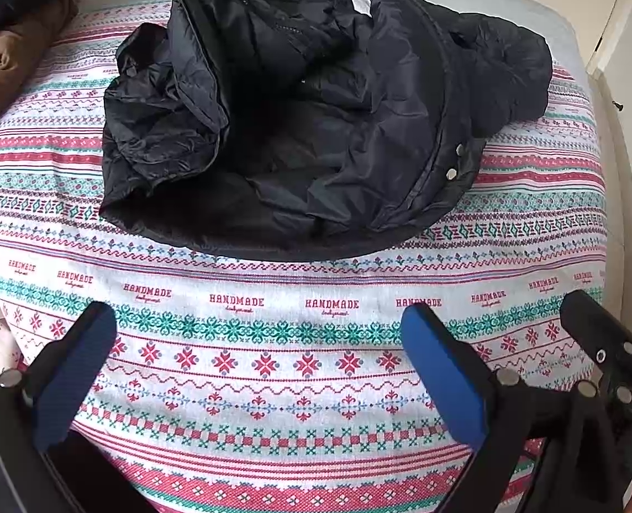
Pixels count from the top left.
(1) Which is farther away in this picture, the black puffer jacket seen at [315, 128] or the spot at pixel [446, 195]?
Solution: The black puffer jacket seen at [315, 128] is deeper.
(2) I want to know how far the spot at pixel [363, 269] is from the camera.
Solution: I'd estimate 11.1 inches.
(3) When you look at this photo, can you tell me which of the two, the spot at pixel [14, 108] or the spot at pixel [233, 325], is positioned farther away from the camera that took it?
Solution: It's the spot at pixel [14, 108].
